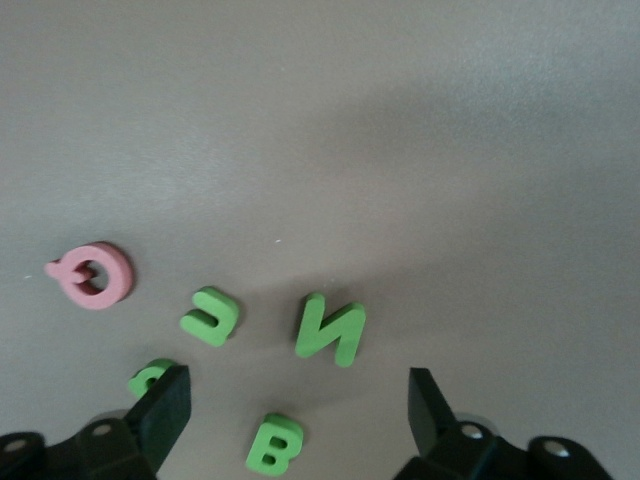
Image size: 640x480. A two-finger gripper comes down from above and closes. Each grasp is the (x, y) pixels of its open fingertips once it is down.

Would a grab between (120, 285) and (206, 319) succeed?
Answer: No

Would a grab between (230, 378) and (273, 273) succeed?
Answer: No

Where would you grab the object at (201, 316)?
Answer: [[172, 292], [254, 334]]

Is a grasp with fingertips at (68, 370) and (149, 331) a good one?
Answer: No

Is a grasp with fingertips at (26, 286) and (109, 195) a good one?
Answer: No

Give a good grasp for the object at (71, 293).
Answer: [[66, 226], [126, 321]]

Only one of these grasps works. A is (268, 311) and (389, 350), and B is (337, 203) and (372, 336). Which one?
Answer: A

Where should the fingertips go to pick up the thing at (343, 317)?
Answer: [[279, 317], [380, 339]]

